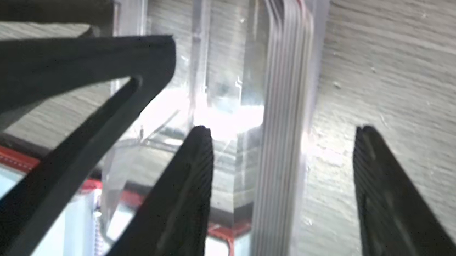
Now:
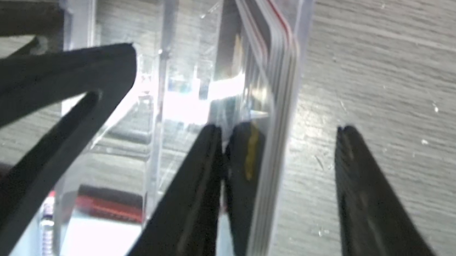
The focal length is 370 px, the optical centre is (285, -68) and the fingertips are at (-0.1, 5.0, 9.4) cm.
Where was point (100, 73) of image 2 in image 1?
[140, 60]
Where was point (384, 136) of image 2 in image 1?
[429, 158]
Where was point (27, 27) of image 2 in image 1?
[81, 15]
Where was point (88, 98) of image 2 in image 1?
[130, 84]
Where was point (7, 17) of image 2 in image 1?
[65, 5]
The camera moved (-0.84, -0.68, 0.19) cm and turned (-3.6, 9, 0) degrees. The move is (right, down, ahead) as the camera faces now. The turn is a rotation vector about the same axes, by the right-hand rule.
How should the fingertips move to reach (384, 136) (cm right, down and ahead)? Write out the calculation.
Same point in image 1: (429, 158)
Lens distortion: small
With the camera's turn undone = (429, 158) rotated by (3.6, -9, 0) degrees = (362, 118)
Shift in x = 362 - 384 = -22 px
Pixels from centre = 362 - 285 = 77 px
Depth = (focal length · move right - pixels from centre · move ahead) / shift = (370 · (-0.84) - 77 · 0.19) / (-22) = (-310.8 - 14.63) / (-22) = -325.43 / (-22) = 14.8 cm
Right of the camera ≈ 4.0 cm
Down from the camera ≈ 7.7 cm
Offset = (right, down, depth) - fingertips = (4.0, 7.7, 14.8) - (-0.1, 5.0, 9.4) = (4.1, 2.7, 5.4) cm
Between the fingers? no
